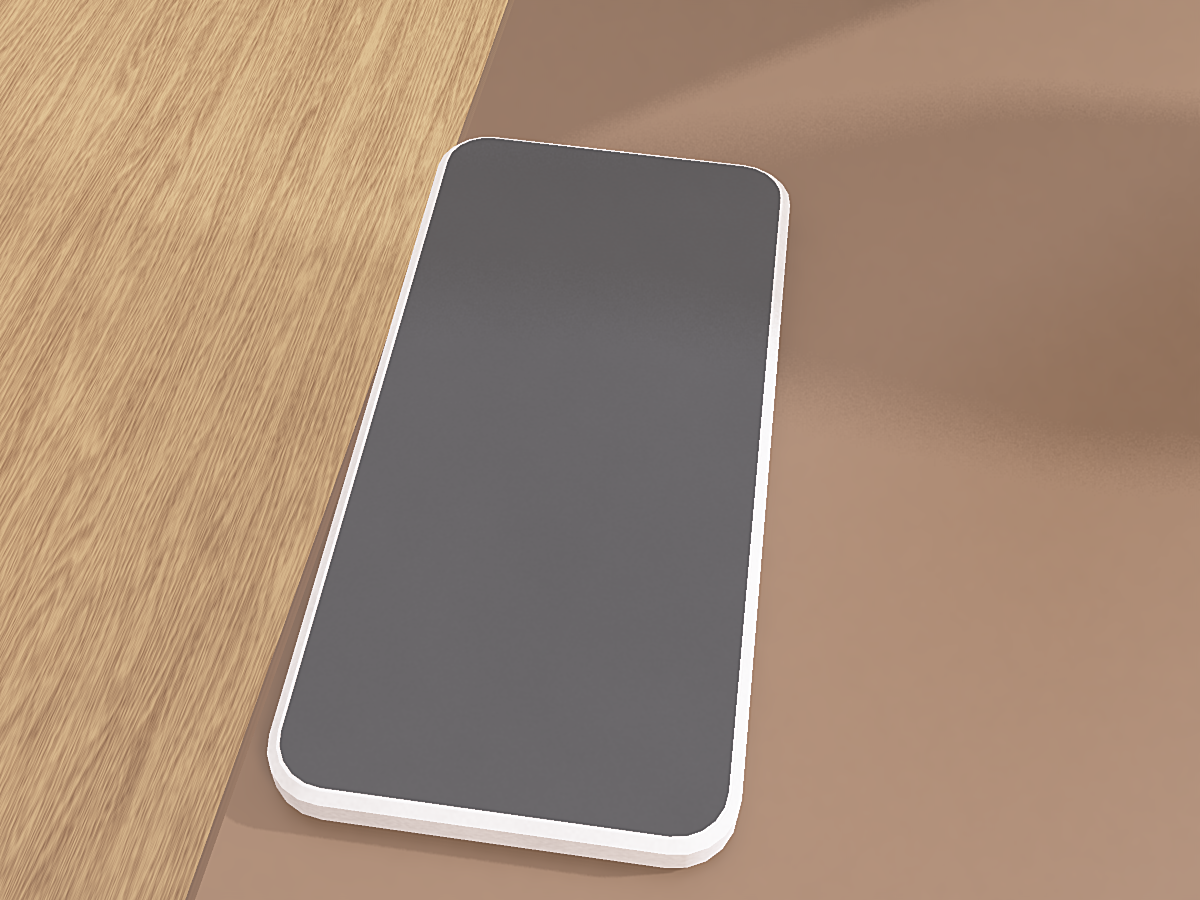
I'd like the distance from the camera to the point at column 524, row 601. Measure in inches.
9.0 in.
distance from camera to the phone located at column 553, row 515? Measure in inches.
9.4 in.
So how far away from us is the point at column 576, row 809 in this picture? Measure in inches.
8.2 in.
